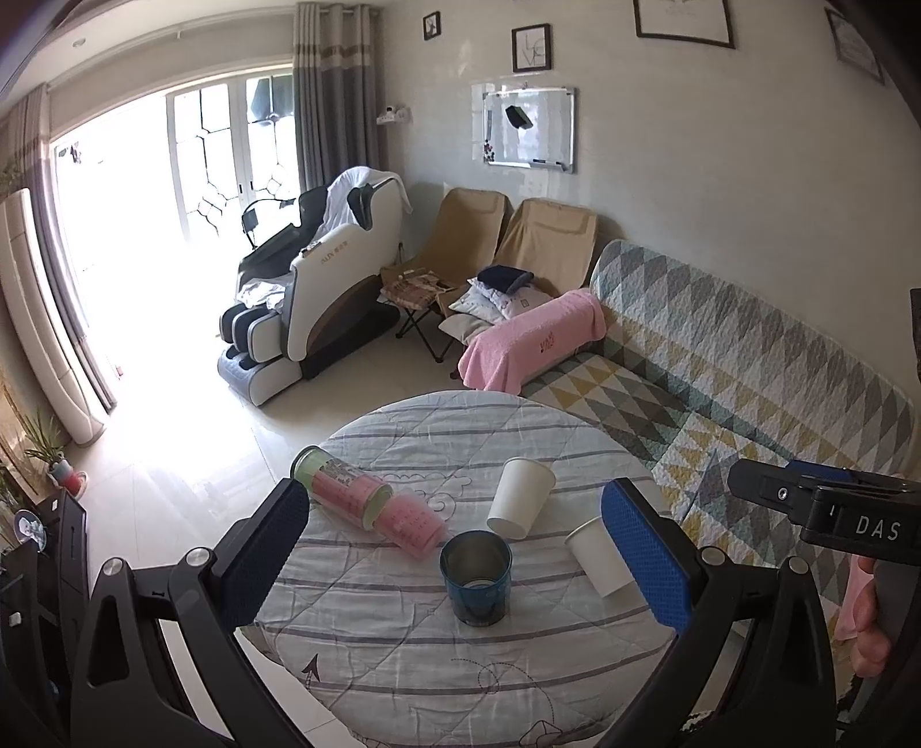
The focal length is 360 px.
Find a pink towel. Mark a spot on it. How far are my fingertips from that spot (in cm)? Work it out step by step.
Where the fingertips would meet: at (451, 470), depth ≈ 13.1 cm
Pink towel: at (503, 357), depth ≈ 105.7 cm
Ahead = object depth - fingertip depth = 105.7 - 13.1 = 92.6 cm
Right of the fingertips ≈ 15.5 cm
Down from the fingertips ≈ -9.9 cm
Straight-line distance = √(ahead² + right² + down²) = √(92.6² + 15.5² + (-9.9)²) = 94.4 cm
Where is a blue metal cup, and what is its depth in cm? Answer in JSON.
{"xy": [478, 557], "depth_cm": 33.3}
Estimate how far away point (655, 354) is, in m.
1.20
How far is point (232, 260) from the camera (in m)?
2.27
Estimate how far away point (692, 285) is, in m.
1.08
